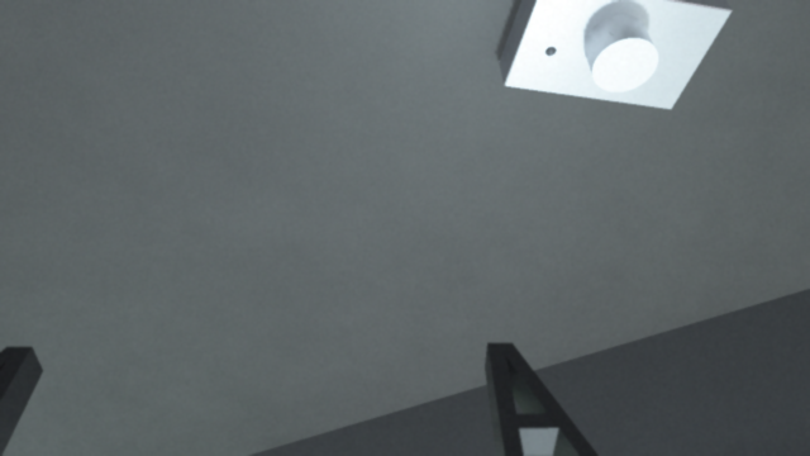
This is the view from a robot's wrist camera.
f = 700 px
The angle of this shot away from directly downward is 49°.
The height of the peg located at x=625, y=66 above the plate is 1.5 cm.
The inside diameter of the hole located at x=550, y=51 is 0.5 cm.
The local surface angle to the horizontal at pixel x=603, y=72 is 0°.
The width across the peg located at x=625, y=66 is 2.4 cm.
